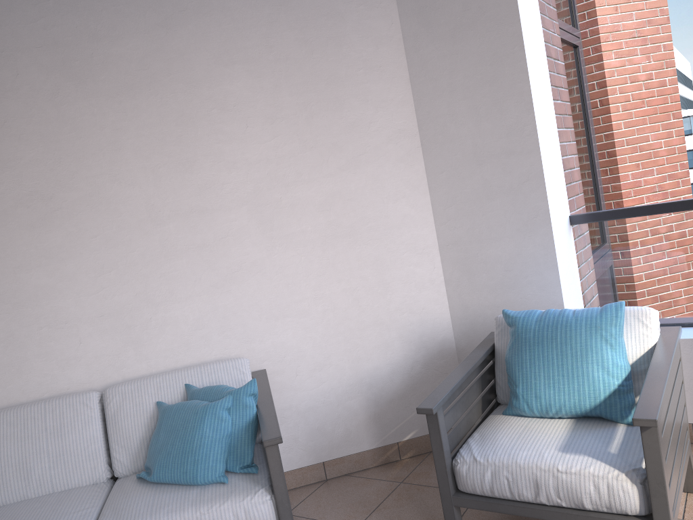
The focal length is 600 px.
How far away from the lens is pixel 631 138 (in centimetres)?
504

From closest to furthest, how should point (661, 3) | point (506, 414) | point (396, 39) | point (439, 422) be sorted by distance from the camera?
1. point (439, 422)
2. point (506, 414)
3. point (396, 39)
4. point (661, 3)

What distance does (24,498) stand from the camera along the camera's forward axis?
98.4 inches

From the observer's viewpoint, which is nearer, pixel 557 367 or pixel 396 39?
pixel 557 367

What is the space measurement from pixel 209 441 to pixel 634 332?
171 cm

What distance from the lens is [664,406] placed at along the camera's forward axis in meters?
1.92

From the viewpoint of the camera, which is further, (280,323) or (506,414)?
(280,323)

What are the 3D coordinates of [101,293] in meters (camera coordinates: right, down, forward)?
(-1.15, 0.16, 2.82)

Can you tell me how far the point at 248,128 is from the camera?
9.51ft

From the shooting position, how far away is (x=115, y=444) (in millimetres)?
2600

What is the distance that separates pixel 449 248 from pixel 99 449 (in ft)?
6.19

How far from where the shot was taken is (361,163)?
302 centimetres

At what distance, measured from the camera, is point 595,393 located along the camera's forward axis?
2.19 metres

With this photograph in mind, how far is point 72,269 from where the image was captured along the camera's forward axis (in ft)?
9.15

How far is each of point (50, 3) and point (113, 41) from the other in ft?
1.00

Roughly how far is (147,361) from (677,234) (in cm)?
258

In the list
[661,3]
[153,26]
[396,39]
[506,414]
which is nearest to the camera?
[506,414]

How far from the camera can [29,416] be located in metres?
2.59

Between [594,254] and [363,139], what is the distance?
1306mm

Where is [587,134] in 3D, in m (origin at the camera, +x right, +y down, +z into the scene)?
(2.00, -1.04, 4.96)

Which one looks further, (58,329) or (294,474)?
(294,474)

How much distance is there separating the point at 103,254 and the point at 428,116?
1712 mm

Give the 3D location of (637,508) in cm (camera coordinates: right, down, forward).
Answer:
(91, 78, 187)
